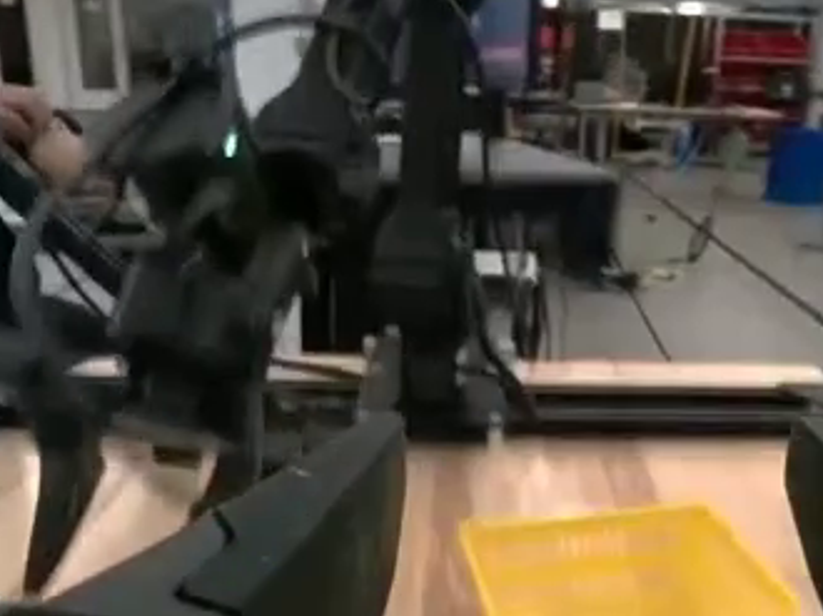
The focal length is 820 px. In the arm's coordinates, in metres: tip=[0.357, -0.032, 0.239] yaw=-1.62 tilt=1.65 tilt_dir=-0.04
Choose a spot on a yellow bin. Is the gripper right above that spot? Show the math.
Yellow bin: at (639, 614)
Going straight down, the gripper lands: below the image
Gap right in the image ~ 0.072 m
Gap up in the image ~ 0.309 m
Image right, in the arm's axes = (cos(yaw), sin(yaw)) = (cos(-1.62), sin(-1.62)) = (-0.049, -0.999)
Image up, in the arm's axes = (-sin(yaw), cos(yaw)) = (0.999, -0.049)
Move = gap right * image right + gap up * image up = 0.072 * (-0.049, -0.999) + 0.309 * (0.999, -0.049) = (0.305, -0.087) m
Goal = tip + move = (0.357, -0.032) + (0.305, -0.087) = (0.662, -0.119) m
Distance to move = sqrt(0.305**2 + (-0.087)**2) = 0.317 m
Lined up (within 0.02 m)? 0.317 >= 0.02, so no
